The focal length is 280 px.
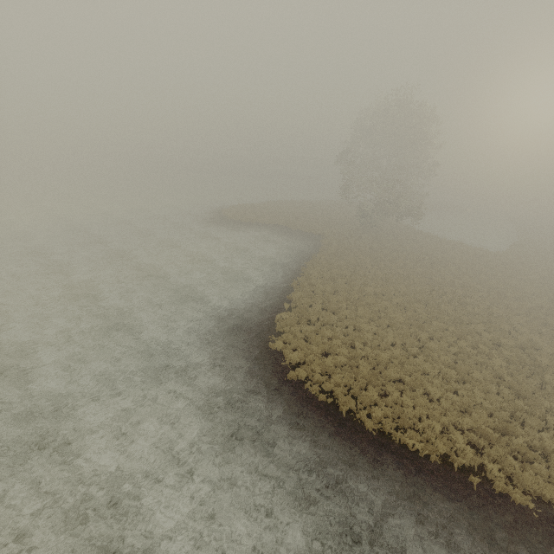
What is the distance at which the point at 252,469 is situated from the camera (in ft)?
33.6

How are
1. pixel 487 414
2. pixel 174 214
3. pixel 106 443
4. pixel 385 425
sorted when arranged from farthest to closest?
pixel 174 214 > pixel 487 414 > pixel 385 425 > pixel 106 443

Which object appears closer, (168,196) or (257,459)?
(257,459)

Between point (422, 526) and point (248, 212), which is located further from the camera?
point (248, 212)

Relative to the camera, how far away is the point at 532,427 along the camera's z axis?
12680 mm

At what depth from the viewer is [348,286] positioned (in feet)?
77.2

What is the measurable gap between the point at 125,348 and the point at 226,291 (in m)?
8.36

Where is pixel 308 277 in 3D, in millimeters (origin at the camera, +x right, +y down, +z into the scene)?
(2766, 38, 24250)

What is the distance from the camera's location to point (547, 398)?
1434cm

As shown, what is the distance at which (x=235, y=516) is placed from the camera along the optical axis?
8.95 meters

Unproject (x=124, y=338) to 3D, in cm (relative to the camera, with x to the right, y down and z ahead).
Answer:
(-877, 355, 1591)

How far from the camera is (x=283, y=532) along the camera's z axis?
8680 millimetres

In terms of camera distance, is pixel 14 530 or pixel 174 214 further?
pixel 174 214

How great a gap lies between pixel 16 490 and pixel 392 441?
13.6 meters

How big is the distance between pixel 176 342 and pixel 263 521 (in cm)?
979

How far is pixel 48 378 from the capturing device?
1305 cm

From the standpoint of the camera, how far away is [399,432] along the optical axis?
11.6 meters

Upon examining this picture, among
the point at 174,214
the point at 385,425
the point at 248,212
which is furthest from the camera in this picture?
the point at 248,212
